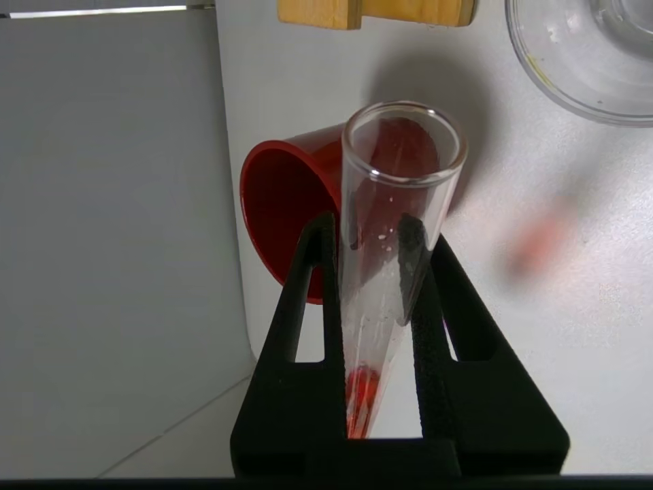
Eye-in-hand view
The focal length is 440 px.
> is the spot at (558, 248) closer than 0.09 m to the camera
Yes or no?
No
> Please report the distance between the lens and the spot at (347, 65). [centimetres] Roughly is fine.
26 cm or so.
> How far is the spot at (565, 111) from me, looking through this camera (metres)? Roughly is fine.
The spot at (565, 111) sits about 0.19 m away.
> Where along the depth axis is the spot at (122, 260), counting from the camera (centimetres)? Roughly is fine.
Roughly 38 cm from the viewpoint.
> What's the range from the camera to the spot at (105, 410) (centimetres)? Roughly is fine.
That's 43 cm.
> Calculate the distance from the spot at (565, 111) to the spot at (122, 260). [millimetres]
Roughly 348 mm in a straight line.
